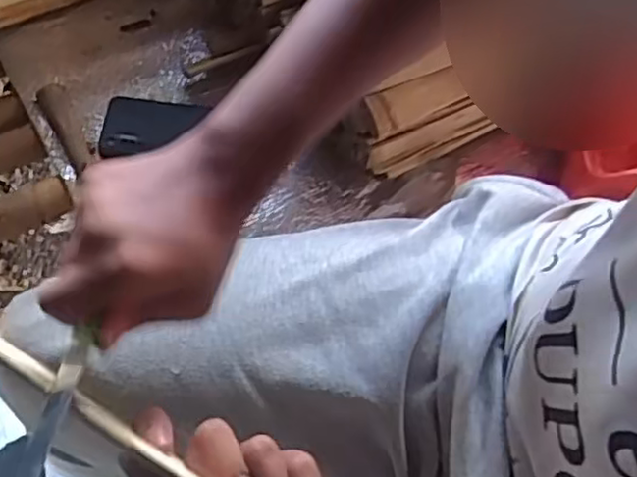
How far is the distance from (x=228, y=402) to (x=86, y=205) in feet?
0.666

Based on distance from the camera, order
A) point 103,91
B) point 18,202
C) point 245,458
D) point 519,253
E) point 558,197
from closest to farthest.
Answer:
point 245,458, point 519,253, point 558,197, point 18,202, point 103,91

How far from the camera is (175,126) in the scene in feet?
2.273

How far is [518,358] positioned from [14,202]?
0.490m

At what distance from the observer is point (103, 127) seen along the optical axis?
685mm

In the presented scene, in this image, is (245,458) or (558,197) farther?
(558,197)

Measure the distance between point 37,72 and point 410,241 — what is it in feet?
1.555

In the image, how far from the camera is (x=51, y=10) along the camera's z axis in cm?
72.9

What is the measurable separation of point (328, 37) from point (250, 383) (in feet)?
0.791

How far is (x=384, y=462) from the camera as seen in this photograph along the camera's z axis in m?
0.467

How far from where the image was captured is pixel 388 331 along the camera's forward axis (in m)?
0.468

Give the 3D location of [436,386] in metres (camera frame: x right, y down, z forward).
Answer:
(0.076, 0.097, 0.466)

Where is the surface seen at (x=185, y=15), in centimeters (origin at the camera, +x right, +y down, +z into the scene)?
(-16.2, -27.2, 77.6)

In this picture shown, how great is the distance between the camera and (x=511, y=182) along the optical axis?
1.889 feet

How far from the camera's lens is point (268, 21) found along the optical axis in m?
0.674

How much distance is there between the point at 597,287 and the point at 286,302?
21.4 centimetres

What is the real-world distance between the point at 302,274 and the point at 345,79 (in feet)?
0.542

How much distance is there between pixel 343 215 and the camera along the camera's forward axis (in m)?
0.688

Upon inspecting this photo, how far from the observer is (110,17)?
771 mm

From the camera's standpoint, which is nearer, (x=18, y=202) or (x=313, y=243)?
(x=313, y=243)

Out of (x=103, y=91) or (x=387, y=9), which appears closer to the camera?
(x=387, y=9)

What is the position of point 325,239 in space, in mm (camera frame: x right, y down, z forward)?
(5, 0, 542)

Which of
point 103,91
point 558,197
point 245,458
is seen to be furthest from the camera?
point 103,91
